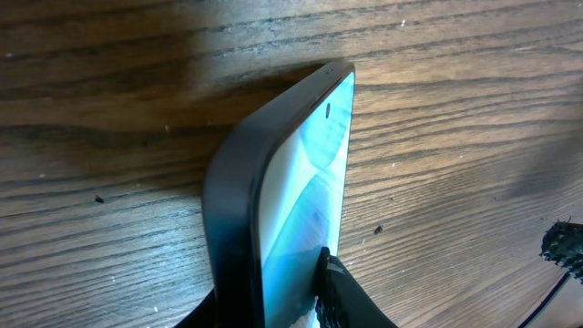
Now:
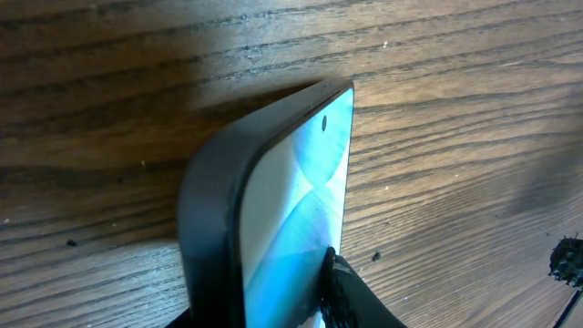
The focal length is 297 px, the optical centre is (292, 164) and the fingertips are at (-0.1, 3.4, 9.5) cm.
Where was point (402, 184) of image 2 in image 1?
[408, 162]
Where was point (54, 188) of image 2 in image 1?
[85, 147]
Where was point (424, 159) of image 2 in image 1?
[432, 139]
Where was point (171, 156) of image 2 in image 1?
[193, 122]
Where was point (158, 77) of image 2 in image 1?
[184, 45]
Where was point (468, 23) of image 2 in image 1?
[486, 4]
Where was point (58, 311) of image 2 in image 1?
[86, 262]
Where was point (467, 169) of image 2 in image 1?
[472, 150]
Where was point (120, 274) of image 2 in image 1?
[142, 232]
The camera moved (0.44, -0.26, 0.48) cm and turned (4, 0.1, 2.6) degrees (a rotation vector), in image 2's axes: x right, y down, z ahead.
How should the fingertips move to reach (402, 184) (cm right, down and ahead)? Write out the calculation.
Match in image 1: (408, 162)
Lens distortion: small
Without the rotation = (408, 162) rotated by (-4, -0.1, -2.6) degrees = (408, 177)
Parallax in y = 177 - 184 = -7 px, too small to triangulate
Depth by eye ~ 12.5 cm
Right of the camera = (x - centre x) * depth / focal length = (402 - 292) * 12.5 / 297 = 4.6 cm
Down from the camera = (y - centre y) * depth / focal length = (184 - 164) * 12.5 / 297 = 0.8 cm
Offset = (right, down, depth) - fingertips = (4.6, 0.8, 12.5) - (-0.1, 3.4, 9.5) = (4.7, -2.6, 3.0) cm
Would the fingertips close on that exact spot? no
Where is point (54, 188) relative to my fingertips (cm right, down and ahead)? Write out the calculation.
Match in image 1: (85, 147)
Lens distortion: small
Without the rotation = (85, 147) rotated by (-4, -0.1, -2.6) degrees = (84, 177)
Parallax in x = 84 - 54 = 30 px
Pixels from centre = 84 - 292 = -208 px
Depth = (focal length * move right - pixels from centre * move ahead) / parallax = (297 * 0.44 - (-208) * 0.48) / 30 = (130.68 - (-99.84)) / 30 = 230.52 / 30 = 7.7 cm
Right of the camera = (x - centre x) * depth / focal length = (54 - 292) * 7.7 / 297 = -6.2 cm
Down from the camera = (y - centre y) * depth / focal length = (188 - 164) * 7.7 / 297 = 0.6 cm
Offset = (right, down, depth) - fingertips = (-6.2, 0.6, 7.7) - (-0.1, 3.4, 9.5) = (-6.1, -2.8, -1.8) cm
Would the fingertips close on that exact spot? no
